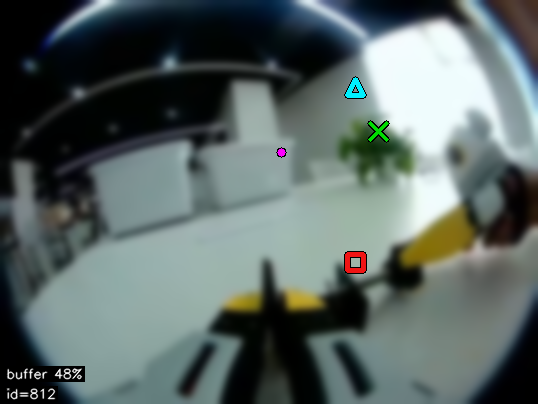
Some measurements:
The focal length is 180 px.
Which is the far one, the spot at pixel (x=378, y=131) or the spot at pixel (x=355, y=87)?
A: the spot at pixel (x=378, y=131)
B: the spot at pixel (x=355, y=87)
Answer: B
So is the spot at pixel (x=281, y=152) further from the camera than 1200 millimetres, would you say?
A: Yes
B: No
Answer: B
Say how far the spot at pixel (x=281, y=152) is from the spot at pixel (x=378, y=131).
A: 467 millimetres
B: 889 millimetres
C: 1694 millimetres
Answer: A
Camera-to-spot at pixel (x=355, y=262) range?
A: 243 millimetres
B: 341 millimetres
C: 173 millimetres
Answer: C
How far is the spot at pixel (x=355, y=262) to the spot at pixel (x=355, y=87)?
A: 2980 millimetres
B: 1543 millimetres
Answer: A
